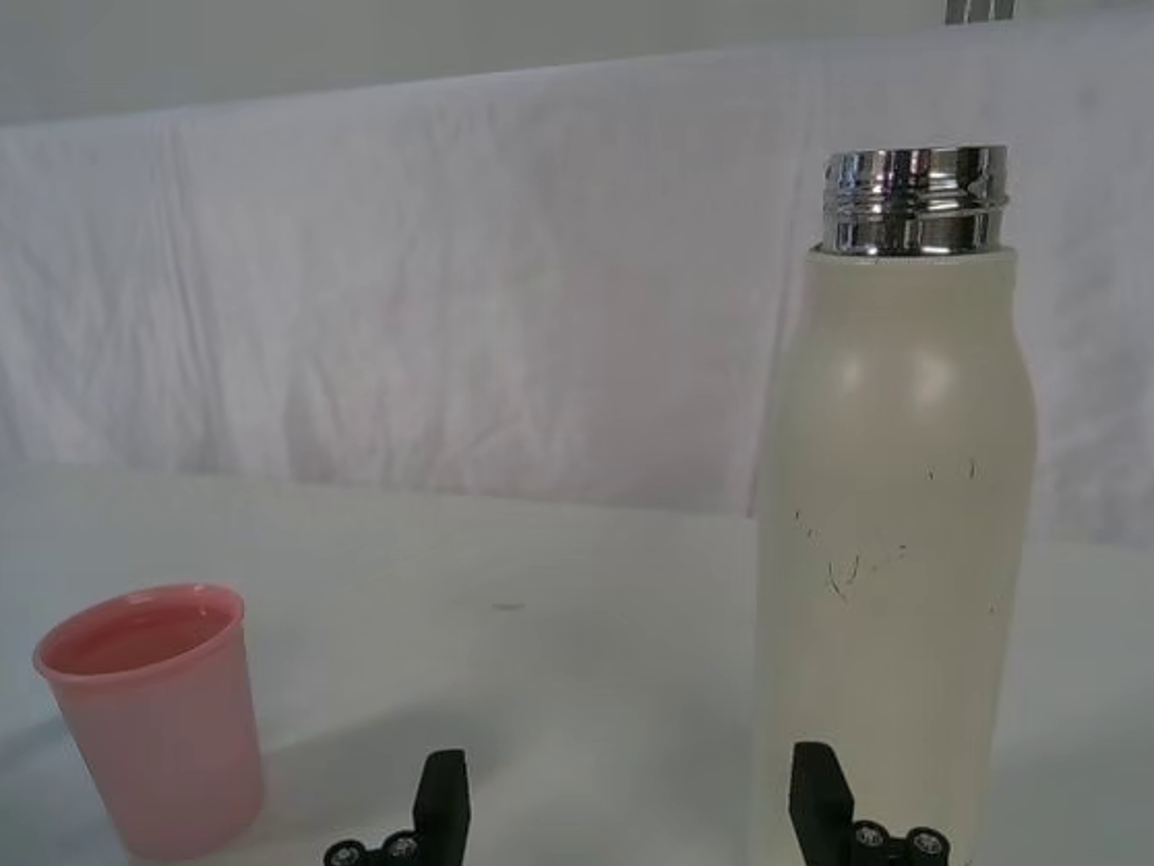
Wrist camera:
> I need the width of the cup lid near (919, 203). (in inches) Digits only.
0.9
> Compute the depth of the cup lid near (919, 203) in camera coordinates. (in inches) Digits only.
7.3
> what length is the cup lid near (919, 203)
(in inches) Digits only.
1.6
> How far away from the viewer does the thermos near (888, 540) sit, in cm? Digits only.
19.7
